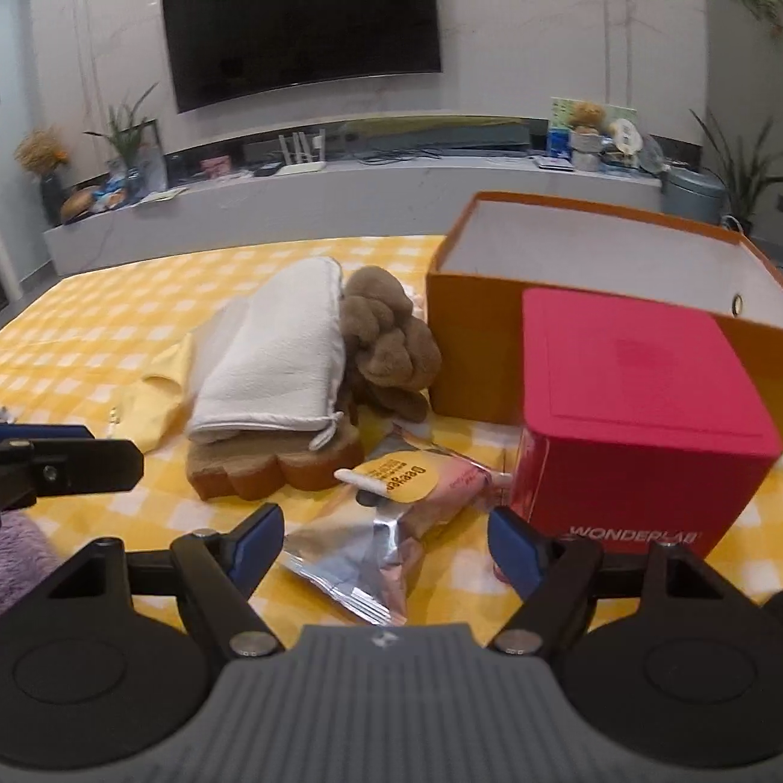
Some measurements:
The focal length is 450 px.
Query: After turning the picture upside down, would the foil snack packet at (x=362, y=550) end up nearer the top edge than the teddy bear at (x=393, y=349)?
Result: yes
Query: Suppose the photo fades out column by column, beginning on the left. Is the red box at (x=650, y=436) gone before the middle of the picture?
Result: no
